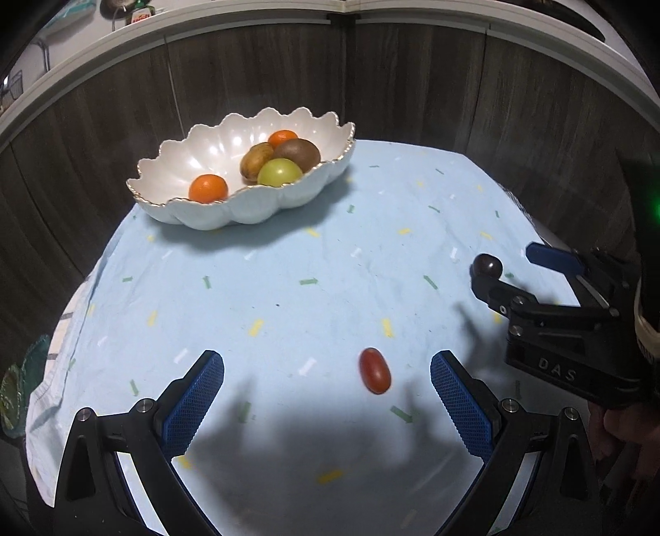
Distance of the point at (191, 105) from the lens, in centimeters? -> 38.0 centimetres.
Work out how far the point at (147, 372) is from the camera's viewpoint. Answer in centimeters. -> 14.9 centimetres.
How far from the camera would you say the point at (427, 114) is, in centimeters? -> 42.3 centimetres.
In the actual world, the point at (457, 115) is how far from the point at (147, 372), in centimeters? -> 60.0 centimetres.
How far away does the point at (147, 271) sit from the point where this was shot, in centimeters? -> 21.3 centimetres.
Under 66 centimetres from the camera, the point at (457, 115)? -> Yep.
Camera-wise, the point at (342, 272) or the point at (350, 473), which is closer? -> The point at (350, 473).
If you stretched a string from the point at (342, 272) straight to the point at (350, 473), how long would it be, in centimeters? -> 15.2 centimetres.
